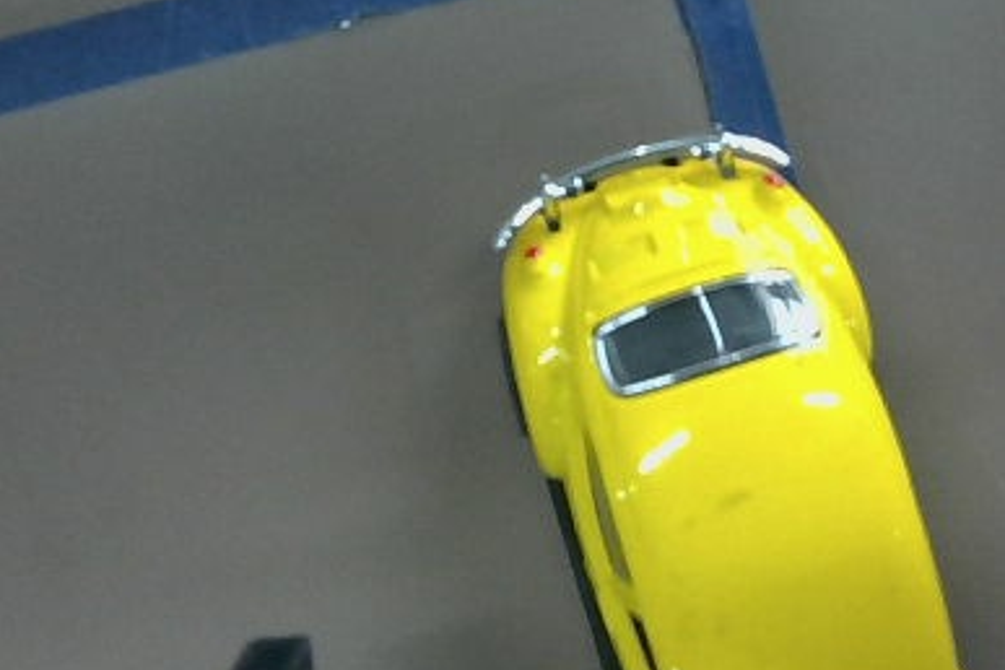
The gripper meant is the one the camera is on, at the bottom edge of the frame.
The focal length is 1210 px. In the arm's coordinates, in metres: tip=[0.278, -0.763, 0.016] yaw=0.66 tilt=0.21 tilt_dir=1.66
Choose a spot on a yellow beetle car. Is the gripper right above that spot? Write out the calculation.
Yellow beetle car: at (720, 484)
Where the gripper would land: (673, 658)
Gap right in the picture ≈ 0.002 m
Gap up in the picture ≈ 0.027 m
Picture right, in the arm's axes = (cos(yaw), sin(yaw)) = (cos(0.66), sin(0.66)) = (0.790, 0.613)
Picture up, in the arm's axes = (-sin(yaw), cos(yaw)) = (-0.613, 0.790)
Move = gap right × picture right + gap up × picture up = 0.002 × (0.790, 0.613) + 0.027 × (-0.613, 0.790) = (-0.015, 0.023) m
Goal = tip + move = (0.278, -0.763) + (-0.015, 0.023) = (0.263, -0.740) m
Distance to move = √((-0.015)² + 0.023²) = 0.027 m
Lined up (within 0.02 m)? 0.027 ≥ 0.02, so no
